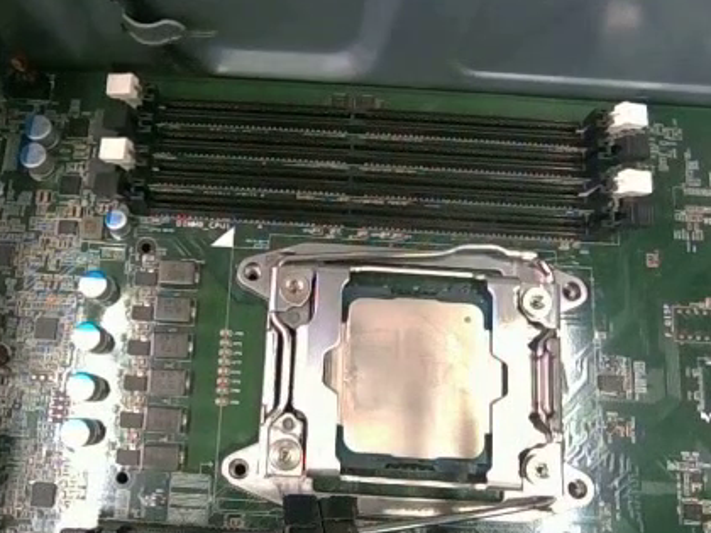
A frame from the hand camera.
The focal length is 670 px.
<question>Pixel (374, 225) is how far from the camera?</question>
<answer>8.0 inches.</answer>
<question>If I drew a straight line from the thin locking lever at (493, 508) to pixel (66, 384), how long would it be?</question>
<answer>4.8 inches.</answer>
<question>Tell me the distance from the viewpoint to the thin locking lever at (493, 508).</question>
<answer>7.4 inches.</answer>
<question>Find the distance between pixel (66, 384) and the camera.</question>
<answer>6.9 inches.</answer>
<question>the depth at pixel (302, 335)?</question>
<answer>7.4 inches.</answer>
